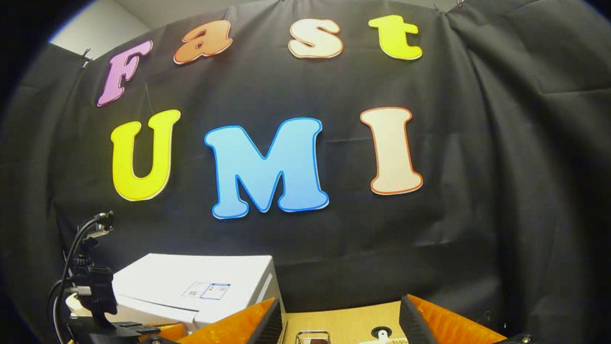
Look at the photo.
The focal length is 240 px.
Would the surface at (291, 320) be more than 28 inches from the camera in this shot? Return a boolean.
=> False
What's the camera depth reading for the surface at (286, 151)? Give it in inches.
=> 24.4
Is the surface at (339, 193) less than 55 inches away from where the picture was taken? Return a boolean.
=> True
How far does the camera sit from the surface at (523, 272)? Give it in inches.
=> 15.0
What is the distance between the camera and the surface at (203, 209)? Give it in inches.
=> 23.9
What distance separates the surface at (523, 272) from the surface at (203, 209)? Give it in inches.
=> 37.0
